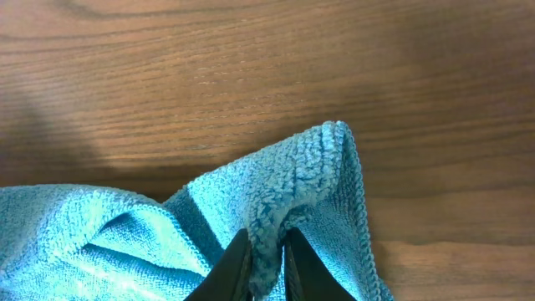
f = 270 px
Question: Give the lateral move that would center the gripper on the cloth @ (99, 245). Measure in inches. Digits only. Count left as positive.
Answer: +4.0

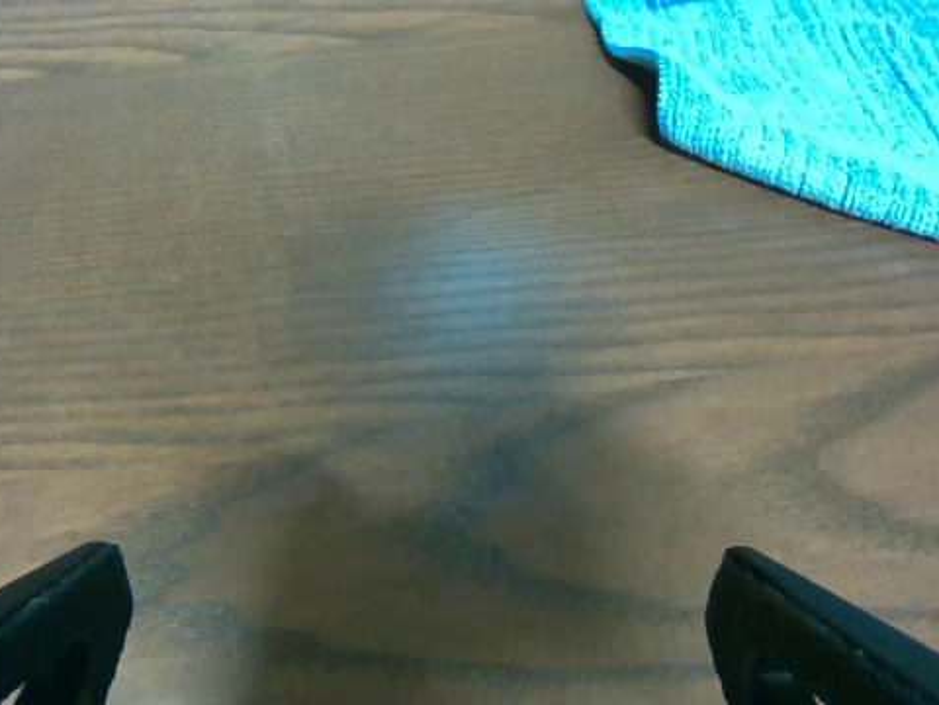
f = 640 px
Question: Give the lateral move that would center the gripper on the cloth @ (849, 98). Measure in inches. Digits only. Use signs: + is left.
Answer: -7.3

